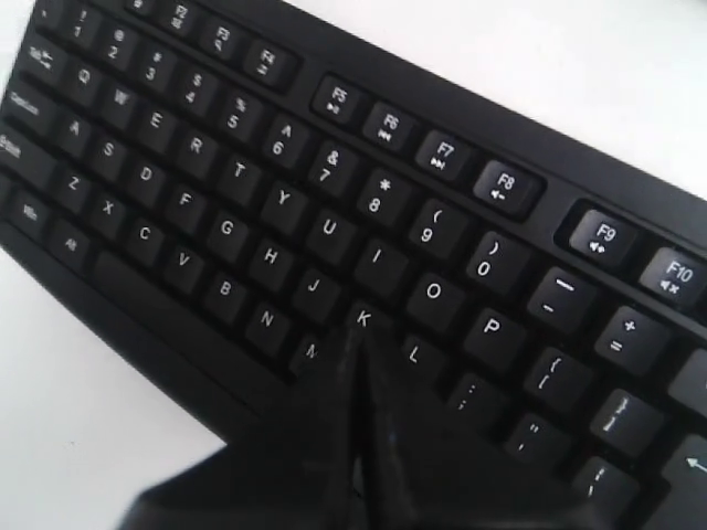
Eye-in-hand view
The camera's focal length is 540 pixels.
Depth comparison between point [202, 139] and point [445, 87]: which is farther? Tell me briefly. Point [202, 139], it's more distant.
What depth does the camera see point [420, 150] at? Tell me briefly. I'd estimate 15.9 cm.
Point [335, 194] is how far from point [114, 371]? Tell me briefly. Close to 12.9 cm.
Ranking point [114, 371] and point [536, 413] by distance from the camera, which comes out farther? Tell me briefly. Probably point [114, 371].
